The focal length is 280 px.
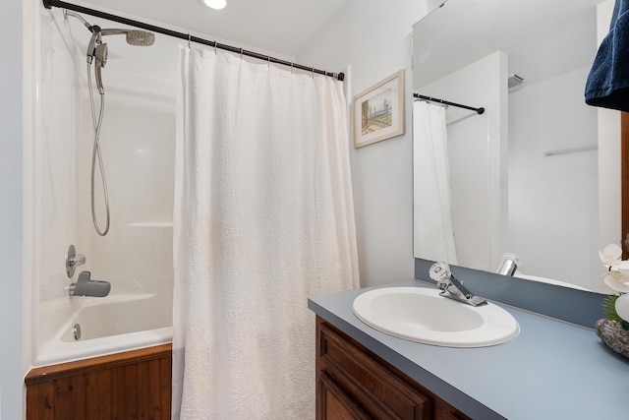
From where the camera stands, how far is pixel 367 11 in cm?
150

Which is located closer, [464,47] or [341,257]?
[464,47]

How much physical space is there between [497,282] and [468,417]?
58cm

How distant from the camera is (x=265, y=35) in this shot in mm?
2039

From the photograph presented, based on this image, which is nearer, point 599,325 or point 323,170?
point 599,325

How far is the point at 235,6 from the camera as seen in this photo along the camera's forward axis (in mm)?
1714

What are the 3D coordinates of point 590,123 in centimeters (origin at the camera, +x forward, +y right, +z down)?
(76, 75, -23)

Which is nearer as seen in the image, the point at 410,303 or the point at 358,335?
the point at 358,335

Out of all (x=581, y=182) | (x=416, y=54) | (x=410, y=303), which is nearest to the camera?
(x=581, y=182)

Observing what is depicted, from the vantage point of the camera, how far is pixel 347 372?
80 centimetres

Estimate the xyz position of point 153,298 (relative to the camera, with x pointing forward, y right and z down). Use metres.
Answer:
(2.01, -1.16, 0.64)

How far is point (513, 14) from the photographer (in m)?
0.93

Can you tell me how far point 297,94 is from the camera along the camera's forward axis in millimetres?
1486

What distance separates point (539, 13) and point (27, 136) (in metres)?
1.74

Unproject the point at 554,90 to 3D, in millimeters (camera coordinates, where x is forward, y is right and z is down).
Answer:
(819, 707, -350)

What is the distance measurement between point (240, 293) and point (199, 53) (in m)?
1.11

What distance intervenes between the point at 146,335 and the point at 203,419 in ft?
1.40

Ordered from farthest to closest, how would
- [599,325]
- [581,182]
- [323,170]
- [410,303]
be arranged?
1. [323,170]
2. [410,303]
3. [581,182]
4. [599,325]

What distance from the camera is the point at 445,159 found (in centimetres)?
116

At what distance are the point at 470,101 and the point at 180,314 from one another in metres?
1.47

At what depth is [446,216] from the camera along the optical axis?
1.16m

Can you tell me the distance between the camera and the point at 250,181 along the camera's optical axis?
52.6 inches

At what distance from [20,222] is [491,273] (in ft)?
5.38
